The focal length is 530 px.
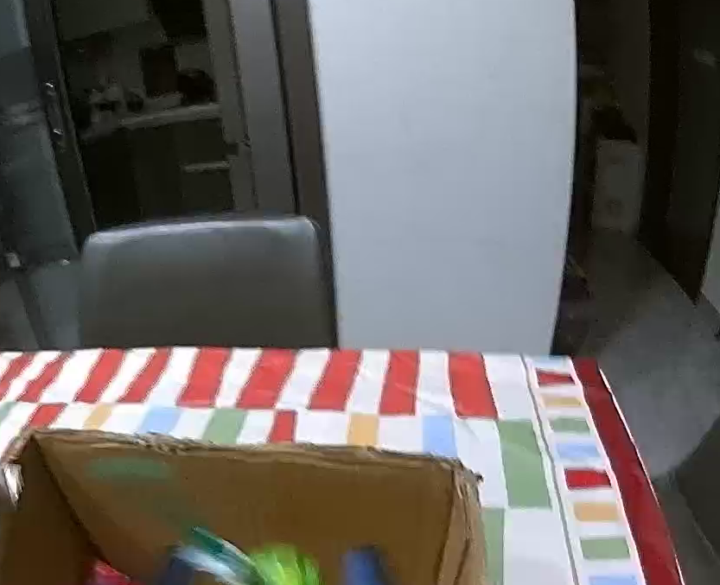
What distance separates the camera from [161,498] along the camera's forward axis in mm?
247

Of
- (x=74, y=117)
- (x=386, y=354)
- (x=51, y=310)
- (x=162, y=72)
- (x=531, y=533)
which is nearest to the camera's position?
(x=531, y=533)

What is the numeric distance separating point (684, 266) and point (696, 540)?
7.632 feet

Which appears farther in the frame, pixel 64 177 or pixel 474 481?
pixel 64 177

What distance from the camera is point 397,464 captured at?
8.77 inches

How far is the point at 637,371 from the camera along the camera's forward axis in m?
1.807

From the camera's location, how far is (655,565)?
316 millimetres

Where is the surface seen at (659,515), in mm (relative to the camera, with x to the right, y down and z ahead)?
(252, 160, 358)

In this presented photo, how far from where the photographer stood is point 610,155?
2.960 metres

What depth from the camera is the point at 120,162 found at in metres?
3.176

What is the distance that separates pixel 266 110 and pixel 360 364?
1.002 meters

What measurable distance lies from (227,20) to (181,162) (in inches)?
81.83

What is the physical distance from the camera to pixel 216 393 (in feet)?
1.692

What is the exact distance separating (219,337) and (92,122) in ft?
10.103

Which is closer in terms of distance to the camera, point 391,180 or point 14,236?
point 391,180

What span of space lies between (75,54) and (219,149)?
1320 millimetres

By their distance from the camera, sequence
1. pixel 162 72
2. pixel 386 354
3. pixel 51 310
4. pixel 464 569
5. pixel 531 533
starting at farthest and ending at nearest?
1. pixel 162 72
2. pixel 51 310
3. pixel 386 354
4. pixel 531 533
5. pixel 464 569

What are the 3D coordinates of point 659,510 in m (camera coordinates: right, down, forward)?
(0.254, 0.158, 0.363)

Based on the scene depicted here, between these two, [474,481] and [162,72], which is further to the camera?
[162,72]

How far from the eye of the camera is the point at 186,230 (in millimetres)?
698

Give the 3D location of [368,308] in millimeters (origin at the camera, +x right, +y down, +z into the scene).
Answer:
(23, 43, 1412)

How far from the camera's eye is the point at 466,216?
127.9 cm

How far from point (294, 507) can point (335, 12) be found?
3.686 feet
